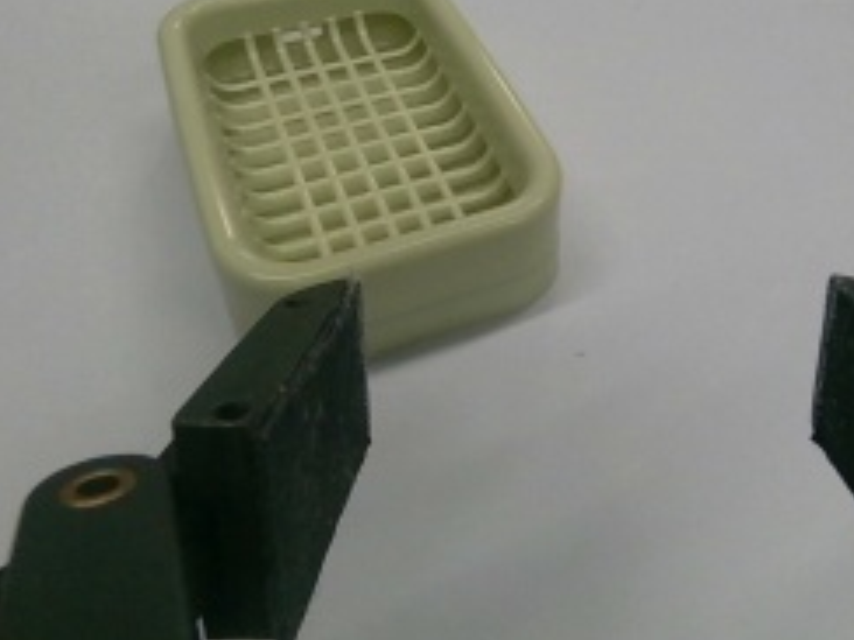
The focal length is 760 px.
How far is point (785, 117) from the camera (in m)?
0.253
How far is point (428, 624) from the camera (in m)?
0.150
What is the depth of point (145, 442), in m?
0.171
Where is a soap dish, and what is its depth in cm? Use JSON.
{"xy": [358, 159], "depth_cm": 20.7}
